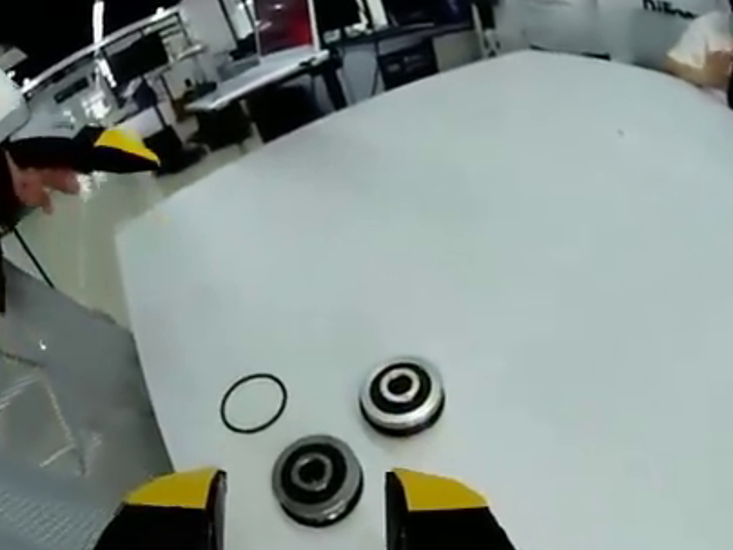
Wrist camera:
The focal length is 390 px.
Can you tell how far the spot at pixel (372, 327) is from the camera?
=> 246 mm
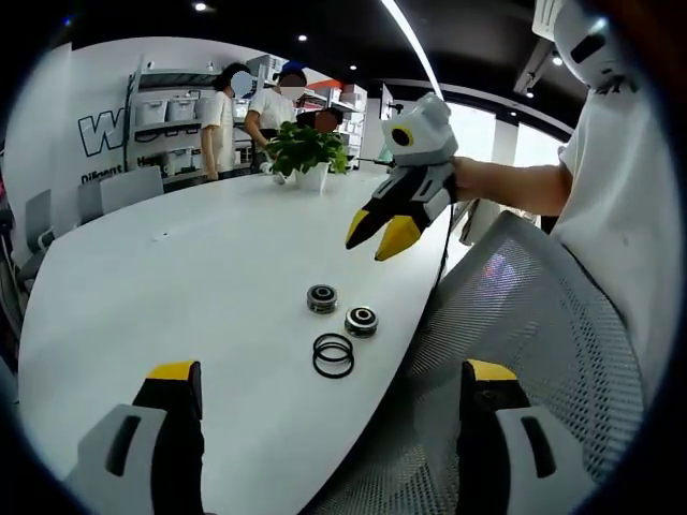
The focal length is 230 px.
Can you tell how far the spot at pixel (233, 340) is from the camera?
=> 234 mm
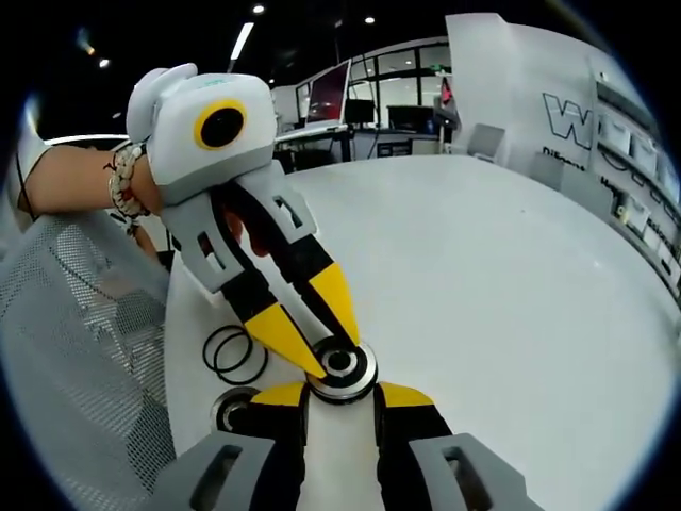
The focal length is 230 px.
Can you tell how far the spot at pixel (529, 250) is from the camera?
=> 229 mm
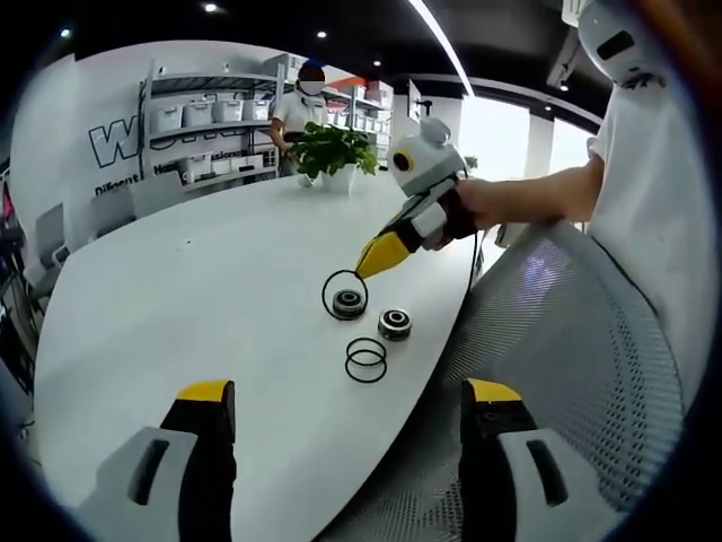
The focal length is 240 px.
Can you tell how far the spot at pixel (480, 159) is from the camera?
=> 4496 mm
